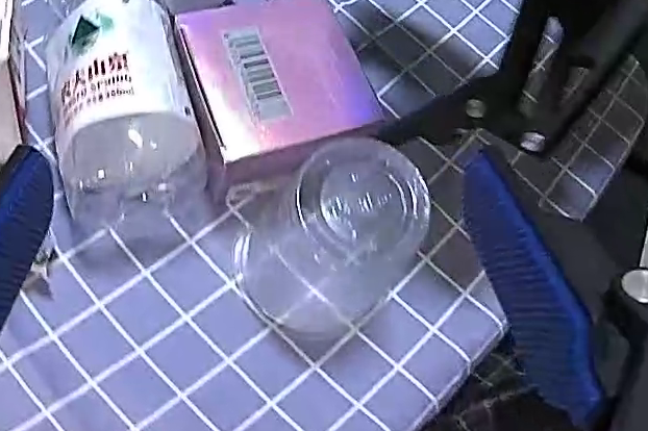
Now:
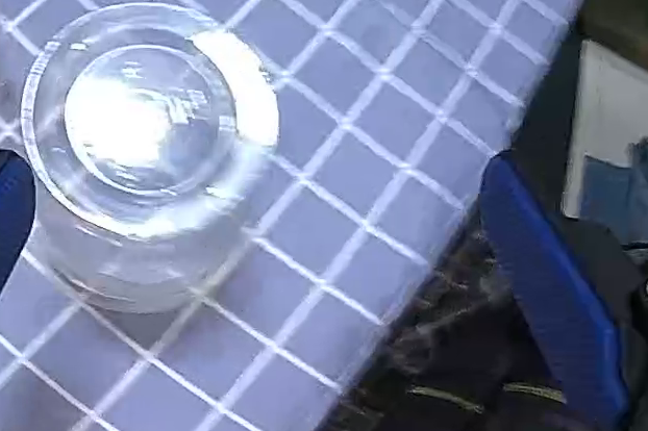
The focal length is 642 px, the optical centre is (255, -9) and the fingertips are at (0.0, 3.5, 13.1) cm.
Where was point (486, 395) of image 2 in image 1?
out of view
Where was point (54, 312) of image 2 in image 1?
[210, 366]
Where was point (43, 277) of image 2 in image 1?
[200, 336]
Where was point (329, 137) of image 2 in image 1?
[419, 267]
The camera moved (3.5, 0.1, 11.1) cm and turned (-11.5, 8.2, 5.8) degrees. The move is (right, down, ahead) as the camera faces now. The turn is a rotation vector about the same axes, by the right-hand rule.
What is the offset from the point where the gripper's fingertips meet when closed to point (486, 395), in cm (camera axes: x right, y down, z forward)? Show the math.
In image 1: out of view, so can't triangulate
Estimated depth ~ 25.2 cm
Right of the camera ~ 11.2 cm
Down from the camera ~ 19.7 cm
Offset = (right, down, depth) - fingertips = (11.2, 19.7, 25.2) - (0.0, 3.5, 13.1) = (11.2, 16.2, 12.1) cm
Between the fingers? no
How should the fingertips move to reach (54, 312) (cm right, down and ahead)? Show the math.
In image 1: (210, 366)
Lens distortion: too large to triangulate
Estimated depth ~ 17.0 cm
Right of the camera ~ -6.1 cm
Down from the camera ~ 9.7 cm
Offset = (right, down, depth) - fingertips = (-6.1, 9.7, 17.0) - (0.0, 3.5, 13.1) = (-6.1, 6.2, 3.9) cm
Between the fingers? no
